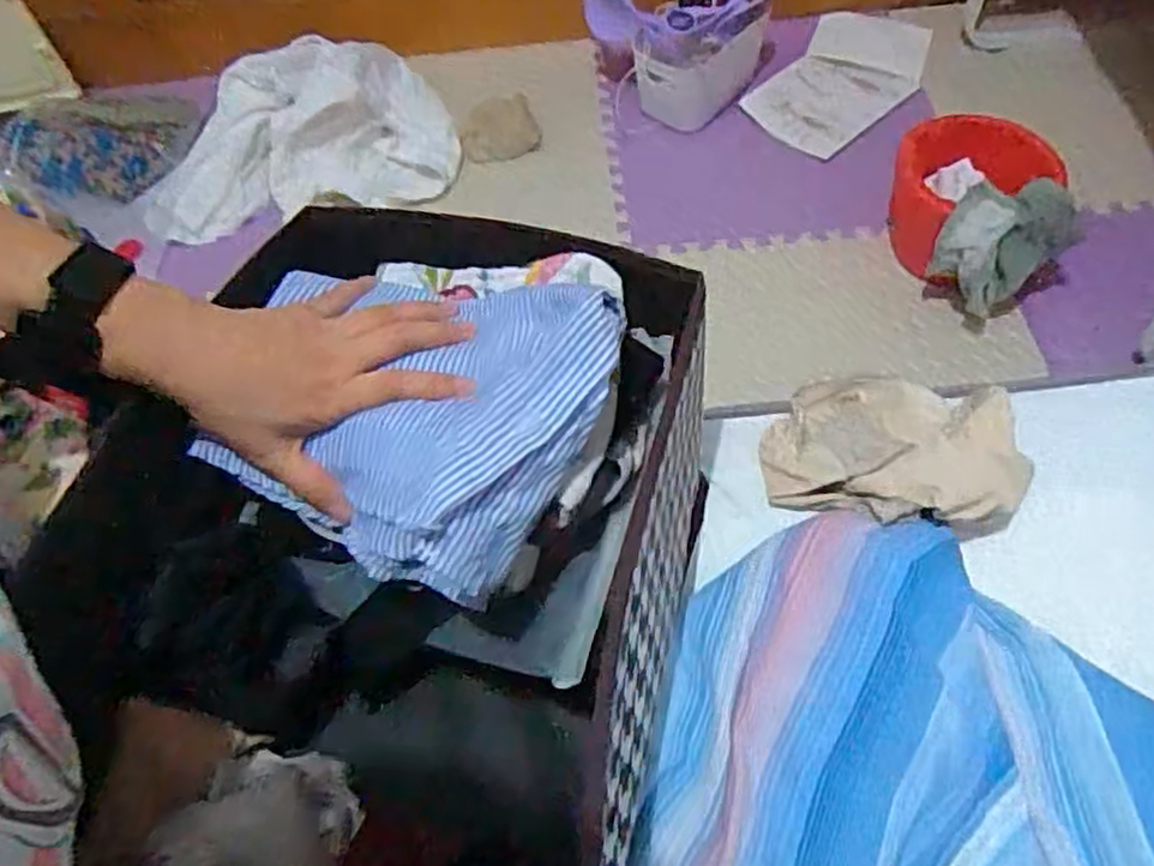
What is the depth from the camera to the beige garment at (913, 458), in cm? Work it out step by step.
Edge pixels: (759, 442), (1033, 468)
Real size across the line of sight ≈ 19.6 cm
Apparent size = √((1033 − 759)² + (468 − 442)²) = 275 px
Focal length ≈ 820 px
Distance = focal length × real size / apparent size = 820 × 19.6 / 275 = 58.4 cm
